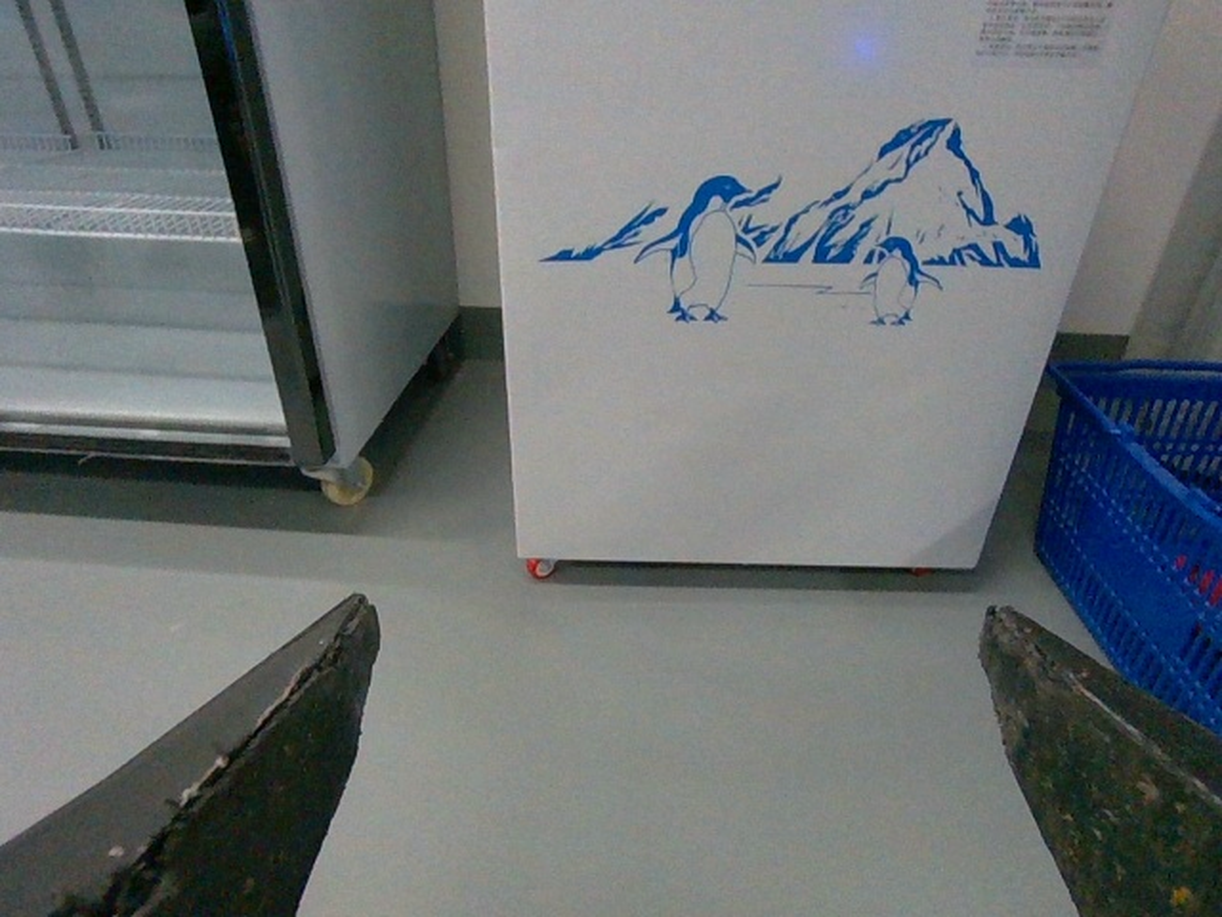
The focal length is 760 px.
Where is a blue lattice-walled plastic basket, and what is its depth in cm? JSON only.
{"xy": [1131, 514], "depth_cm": 70.9}
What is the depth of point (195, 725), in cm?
7.2
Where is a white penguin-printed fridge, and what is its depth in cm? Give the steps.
Location: (795, 224)
Edges: (503, 286), (1068, 286)
Size in pixels = 1068 - 503 = 565 px
True size ≈ 46.6 cm
Depth = focal length · true size / size in pixels = 760 · 46.6 / 565 = 62.7 cm
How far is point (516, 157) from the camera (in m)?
0.585
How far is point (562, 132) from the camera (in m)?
0.573
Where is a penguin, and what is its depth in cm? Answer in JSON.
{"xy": [707, 239], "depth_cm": 61.1}
